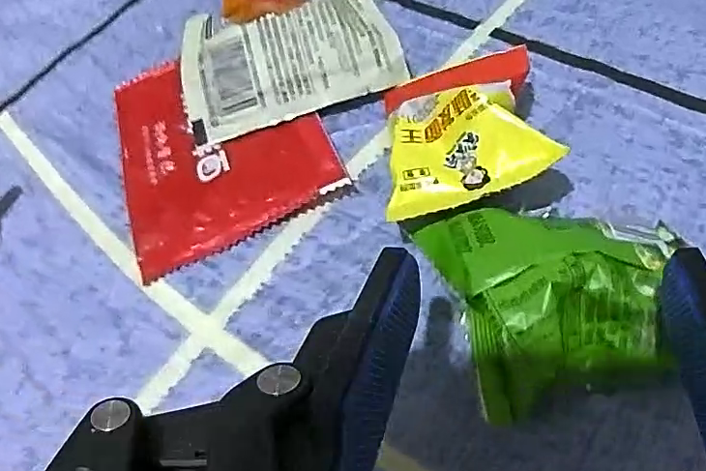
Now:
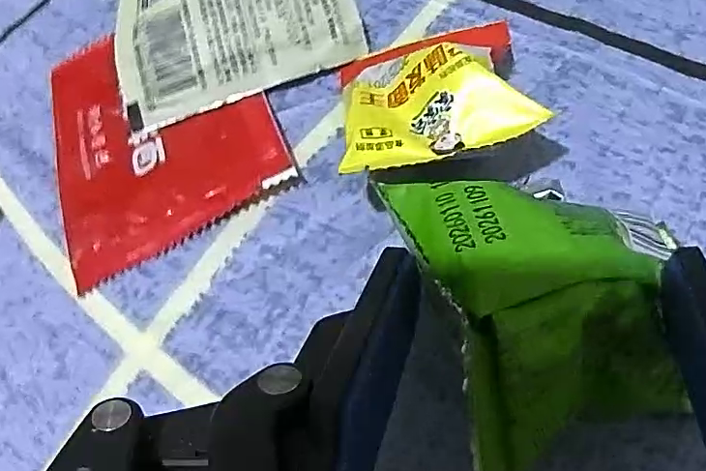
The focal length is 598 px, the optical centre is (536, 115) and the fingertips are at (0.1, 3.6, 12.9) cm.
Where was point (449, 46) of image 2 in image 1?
[472, 90]
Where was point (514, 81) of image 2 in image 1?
[534, 117]
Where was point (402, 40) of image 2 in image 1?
[439, 70]
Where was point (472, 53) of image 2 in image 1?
[493, 94]
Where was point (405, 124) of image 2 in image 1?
[440, 158]
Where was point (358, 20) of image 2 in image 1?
[400, 51]
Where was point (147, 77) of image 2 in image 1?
[211, 97]
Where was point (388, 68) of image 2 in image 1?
[423, 104]
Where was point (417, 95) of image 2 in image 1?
[448, 133]
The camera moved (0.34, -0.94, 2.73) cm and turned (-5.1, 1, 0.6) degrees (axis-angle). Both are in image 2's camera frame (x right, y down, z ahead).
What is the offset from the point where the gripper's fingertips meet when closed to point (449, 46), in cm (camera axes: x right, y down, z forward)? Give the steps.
In image 1: (472, 90)
Lens distortion: too large to triangulate
Estimated depth ≈ 15.2 cm
Right of the camera = (x − centre x) × depth ÷ focal length = (449 − 536) × 15.2 ÷ 598 = -2.2 cm
Down from the camera = (y − centre y) × depth ÷ focal length = (46 − 115) × 15.2 ÷ 598 = -1.8 cm
Offset = (right, down, depth) − fingertips = (-2.2, -1.8, 15.2) − (0.1, 3.6, 12.9) = (-2.3, -5.4, 2.3) cm
Would closing now pinch that exact spot? no
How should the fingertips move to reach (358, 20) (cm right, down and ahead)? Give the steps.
In image 1: (400, 51)
Lens distortion: too large to triangulate
Estimated depth ≈ 17.3 cm
Right of the camera ≈ -5.4 cm
Down from the camera ≈ -2.9 cm
Offset = (right, down, depth) − fingertips = (-5.4, -2.9, 17.3) − (0.1, 3.6, 12.9) = (-5.5, -6.5, 4.4) cm
Would closing now pinch that exact spot? no
